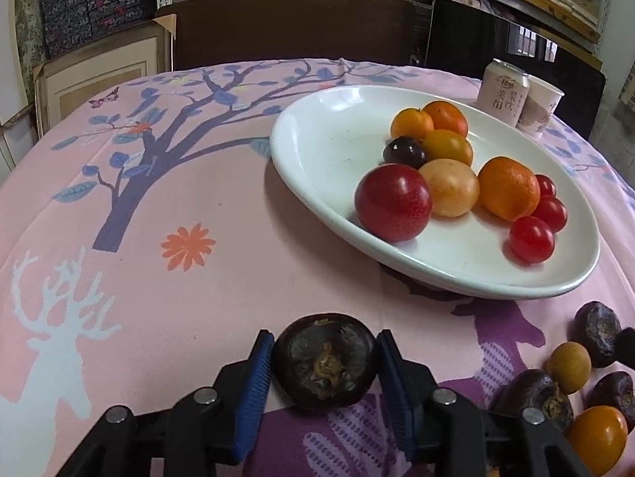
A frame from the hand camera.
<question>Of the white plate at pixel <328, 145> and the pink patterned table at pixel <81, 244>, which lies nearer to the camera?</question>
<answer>pink patterned table</answer>
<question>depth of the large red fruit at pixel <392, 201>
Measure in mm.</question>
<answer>140</answer>
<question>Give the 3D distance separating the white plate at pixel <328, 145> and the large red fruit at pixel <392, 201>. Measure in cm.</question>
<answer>10.3</answer>
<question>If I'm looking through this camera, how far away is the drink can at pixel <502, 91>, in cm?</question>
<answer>29.1</answer>
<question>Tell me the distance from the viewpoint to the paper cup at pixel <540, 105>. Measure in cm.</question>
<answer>29.9</answer>
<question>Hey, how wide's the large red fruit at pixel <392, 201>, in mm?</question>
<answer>38</answer>
